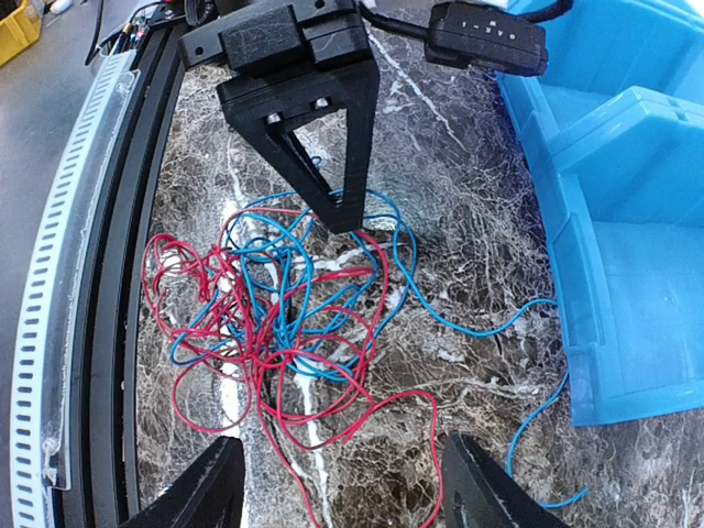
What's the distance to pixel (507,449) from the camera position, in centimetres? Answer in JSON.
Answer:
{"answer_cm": 18.4}
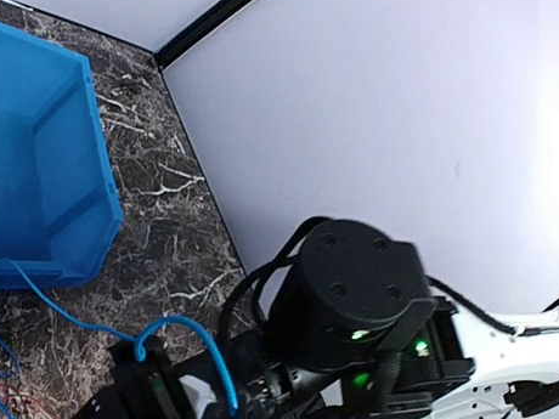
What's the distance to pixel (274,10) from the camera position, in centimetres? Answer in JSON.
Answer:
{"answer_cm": 76.3}
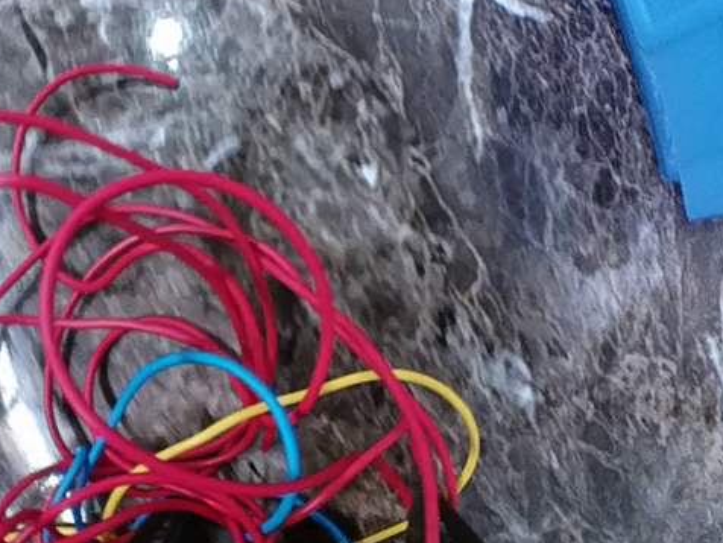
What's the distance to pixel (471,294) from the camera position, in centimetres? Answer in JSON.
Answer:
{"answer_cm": 11.2}
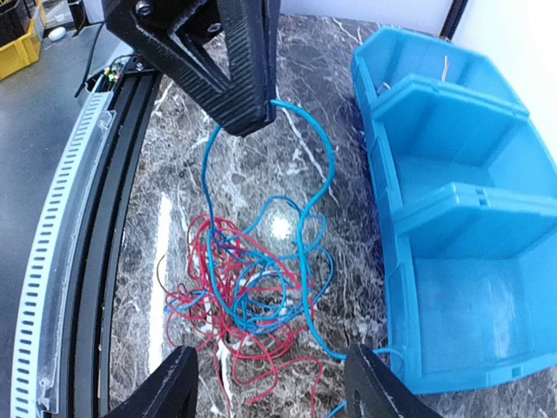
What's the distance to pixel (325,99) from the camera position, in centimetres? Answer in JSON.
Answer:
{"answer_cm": 43.1}
